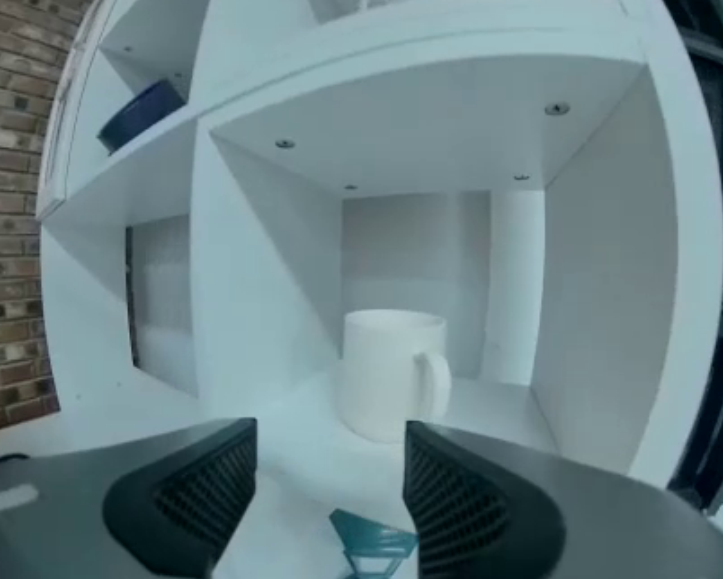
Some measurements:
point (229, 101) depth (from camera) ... 15.6 cm
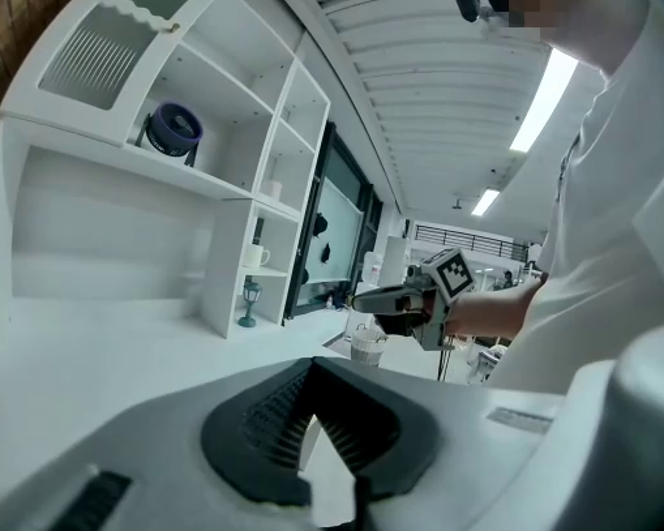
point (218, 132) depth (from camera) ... 62.8 cm
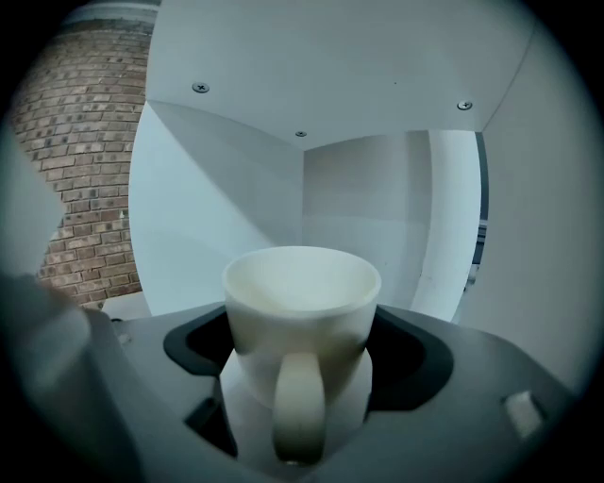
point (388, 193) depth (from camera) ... 21.9 cm
